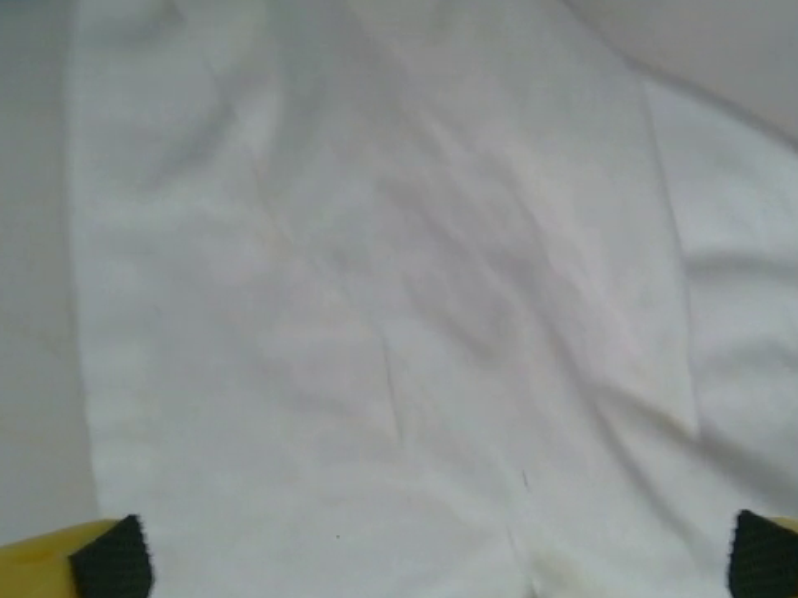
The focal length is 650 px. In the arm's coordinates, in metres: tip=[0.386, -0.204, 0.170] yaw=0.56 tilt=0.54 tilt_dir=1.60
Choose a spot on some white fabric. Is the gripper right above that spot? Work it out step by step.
White fabric: at (389, 353)
Going straight down, the gripper lands at: (317, 409)
Gap right in the image ≈ 0.028 m
Gap up in the image ≈ 0.020 m
Image right, in the arm's axes = (cos(yaw), sin(yaw)) = (cos(0.56), sin(0.56)) = (0.847, 0.531)
Image up, in the arm's axes = (-sin(yaw), cos(yaw)) = (-0.531, 0.847)
Move = gap right × image right + gap up × image up = 0.028 × (0.847, 0.531) + 0.020 × (-0.531, 0.847) = (0.013, 0.032) m
New position = tip + move = (0.386, -0.204) + (0.013, 0.032) = (0.399, -0.172) m
Length of the move = √(0.013² + 0.032²) = 0.035 m
Lined up (within 0.02 m)? 0.035 ≥ 0.02, so no
